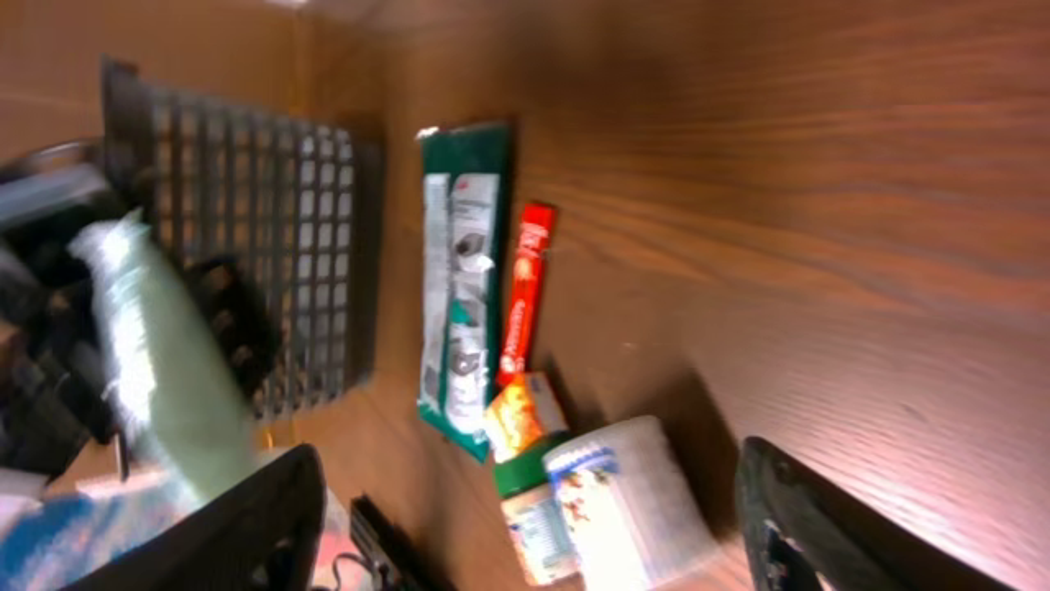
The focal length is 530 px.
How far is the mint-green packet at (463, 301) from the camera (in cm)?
49.3
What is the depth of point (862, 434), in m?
0.25
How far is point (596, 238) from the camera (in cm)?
37.8
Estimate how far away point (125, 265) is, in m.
0.23
